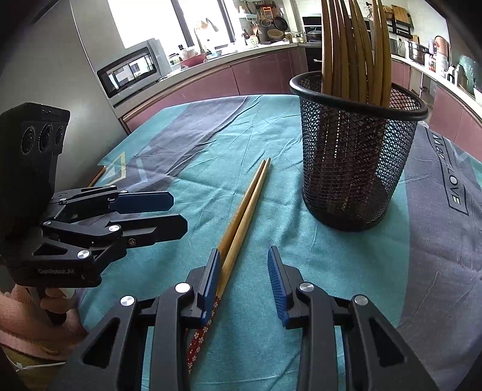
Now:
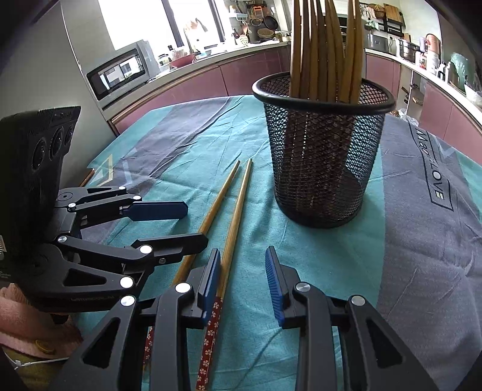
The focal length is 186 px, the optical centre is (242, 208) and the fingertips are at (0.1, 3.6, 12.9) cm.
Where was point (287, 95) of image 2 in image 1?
[321, 93]
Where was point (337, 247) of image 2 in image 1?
[366, 250]
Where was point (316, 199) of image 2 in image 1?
[350, 201]
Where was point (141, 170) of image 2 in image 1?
[157, 168]
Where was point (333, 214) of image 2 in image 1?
[363, 218]
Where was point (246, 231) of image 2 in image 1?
[276, 234]
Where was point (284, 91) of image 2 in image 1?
[318, 90]
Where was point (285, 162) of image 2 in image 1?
[316, 163]
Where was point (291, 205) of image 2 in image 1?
[321, 208]
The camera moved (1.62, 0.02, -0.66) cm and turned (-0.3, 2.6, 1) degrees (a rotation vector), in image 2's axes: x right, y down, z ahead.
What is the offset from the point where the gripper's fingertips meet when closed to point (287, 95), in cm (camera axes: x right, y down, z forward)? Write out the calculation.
Match in image 1: (321, 93)
Lens distortion: too large to triangulate
Depth: about 11.8 cm
Right of the camera: about 3.4 cm
Down from the camera: about -8.5 cm
From the fingertips = (right, down, depth) - fingertips = (3.4, -8.5, 11.8) - (0.1, 3.6, 12.9) = (3.3, -12.1, -1.1) cm
Between the fingers? no
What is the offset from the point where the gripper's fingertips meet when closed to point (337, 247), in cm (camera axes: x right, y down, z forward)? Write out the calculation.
Match in image 1: (366, 250)
Lens distortion: too large to triangulate
Depth: about 12.1 cm
Right of the camera: about 7.0 cm
Down from the camera: about 2.8 cm
From the fingertips = (right, down, depth) - fingertips = (7.0, 2.8, 12.1) - (0.1, 3.6, 12.9) = (6.9, -0.8, -0.8) cm
Between the fingers? no
